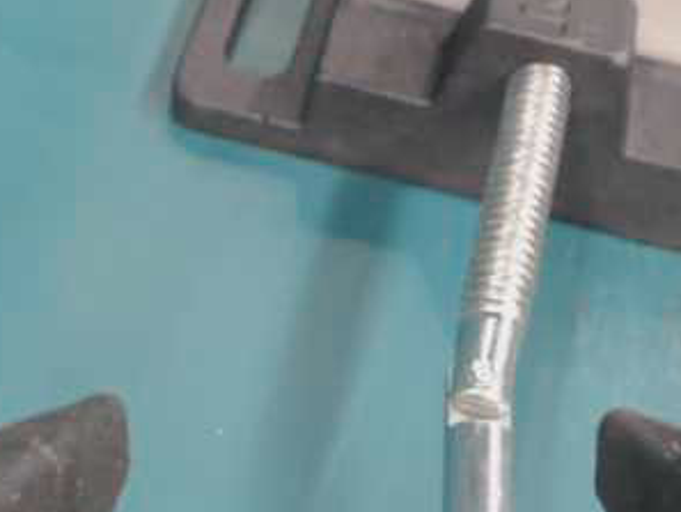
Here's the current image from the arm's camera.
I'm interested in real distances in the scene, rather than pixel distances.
How far off is pixel (406, 478) from pixel (205, 494)? 4.2 cm
Roughly how far is pixel (244, 129) from pixel (37, 21) in the actual scene? 6.2 cm
how far away is pixel (583, 327) from the camera in this shot 33.3 cm
camera to pixel (37, 21) distance pls 36.6 cm
what depth is pixel (205, 494) at 29.4 cm
Depth to pixel (530, 37), please. 31.2 cm
Please estimate how far pixel (530, 37) lies from pixel (583, 327). 6.8 cm
